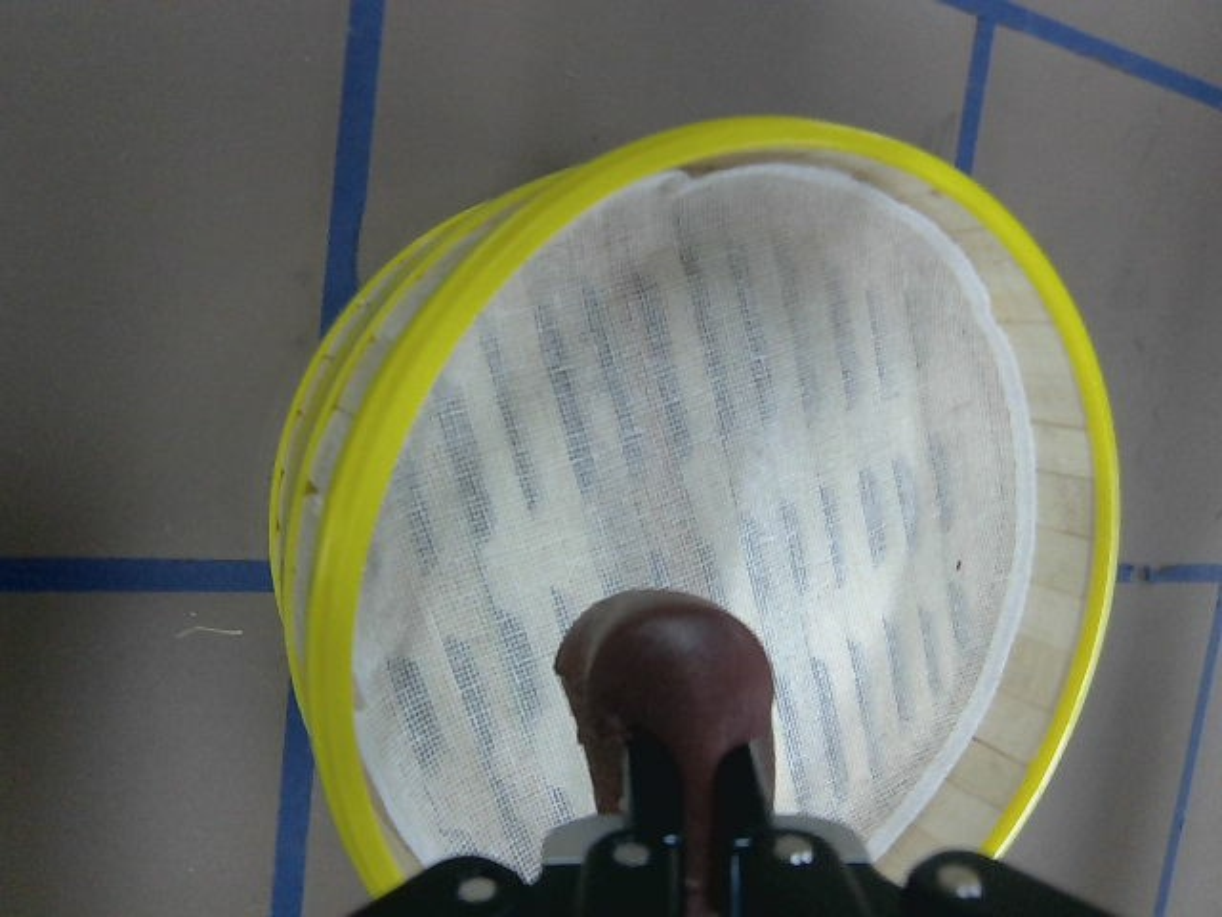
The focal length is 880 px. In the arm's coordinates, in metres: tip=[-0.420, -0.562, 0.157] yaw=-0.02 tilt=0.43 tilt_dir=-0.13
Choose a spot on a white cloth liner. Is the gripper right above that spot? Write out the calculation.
White cloth liner: at (764, 421)
Spot straight below the gripper: (540, 643)
Gap right in the image: about 0.070 m
Gap up in the image: about 0.053 m
Image right, in the arm's axes = (cos(yaw), sin(yaw)) = (cos(-0.02), sin(-0.02)) = (1.000, -0.020)
Image up, in the arm's axes = (-sin(yaw), cos(yaw)) = (0.020, 1.000)
Move = gap right * image right + gap up * image up = 0.070 * (1.000, -0.020) + 0.053 * (0.020, 1.000) = (0.071, 0.052) m
Target = tip + move = (-0.420, -0.562) + (0.071, 0.052) = (-0.349, -0.510) m
Distance to move = sqrt(0.071^2 + 0.052^2) = 0.088 m
Lined up (within 0.02 m)? 0.088 >= 0.02, so no
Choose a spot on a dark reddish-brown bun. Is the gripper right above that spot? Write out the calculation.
Dark reddish-brown bun: at (661, 690)
Spot straight below the gripper: (540, 643)
Gap right in the image: about -0.011 m (measured parallel to the ground, though from here the point appears right of the landing spot)
Gap up in the image: about 0.024 m (measured parallel to the ground, though from here the point appears below the landing spot)
Image right, in the arm's axes = (cos(yaw), sin(yaw)) = (cos(-0.02), sin(-0.02)) = (1.000, -0.020)
Image up, in the arm's axes = (-sin(yaw), cos(yaw)) = (0.020, 1.000)
Move = gap right * image right + gap up * image up = -0.011 * (1.000, -0.020) + 0.024 * (0.020, 1.000) = (-0.011, 0.024) m
Target = tip + move = (-0.420, -0.562) + (-0.011, 0.024) = (-0.431, -0.538) m
Distance to move = sqrt((-0.011)^2 + 0.024^2) = 0.026 m
Lined up (within 0.02 m)? 0.026 >= 0.02, so no
